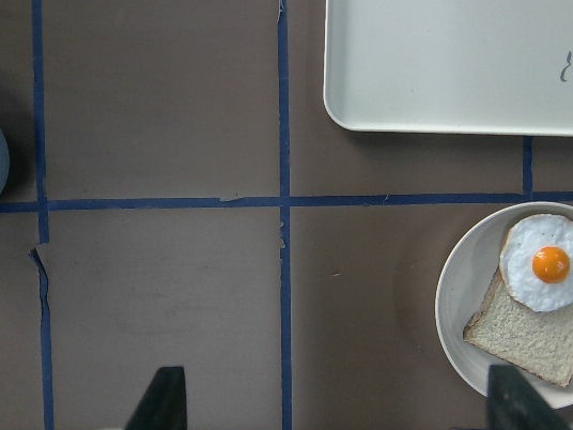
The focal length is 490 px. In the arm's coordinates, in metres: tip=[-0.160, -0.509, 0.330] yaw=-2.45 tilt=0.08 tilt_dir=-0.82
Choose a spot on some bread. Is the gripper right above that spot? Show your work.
Bread: pixel (543, 343)
Where the gripper would land: (308, 248)
Offset right in the picture ≈ 0.226 m
Offset up in the picture ≈ -0.092 m
Picture right, in the arm's axes = (cos(yaw), sin(yaw)) = (cos(-2.45), sin(-2.45)) = (-0.770, -0.638)
Picture up, in the arm's axes = (-sin(yaw), cos(yaw)) = (0.638, -0.770)
Move = offset right · picture right + offset up · picture up = 0.226 · (-0.770, -0.638) + (-0.092) · (0.638, -0.770) = (-0.233, -0.073) m
Goal = tip + move = (-0.160, -0.509) + (-0.233, -0.073) = (-0.393, -0.582) m
Distance to move = √((-0.233)² + (-0.073)²) = 0.244 m
Lined up (within 0.02 m)? 0.244 ≥ 0.02, so no
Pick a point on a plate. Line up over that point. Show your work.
Plate: pixel (469, 265)
Where the gripper would land: (308, 248)
Offset right in the picture ≈ 0.159 m
Offset up in the picture ≈ -0.018 m
Picture right, in the arm's axes = (cos(yaw), sin(yaw)) = (cos(-2.45), sin(-2.45)) = (-0.770, -0.638)
Picture up, in the arm's axes = (-sin(yaw), cos(yaw)) = (0.638, -0.770)
Move = offset right · picture right + offset up · picture up = 0.159 · (-0.770, -0.638) + (-0.018) · (0.638, -0.770) = (-0.134, -0.088) m
Goal = tip + move = (-0.160, -0.509) + (-0.134, -0.088) = (-0.294, -0.597) m
Distance to move = √((-0.134)² + (-0.088)²) = 0.160 m
Lined up before the move (within 0.02 m)? 0.160 ≥ 0.02, so no
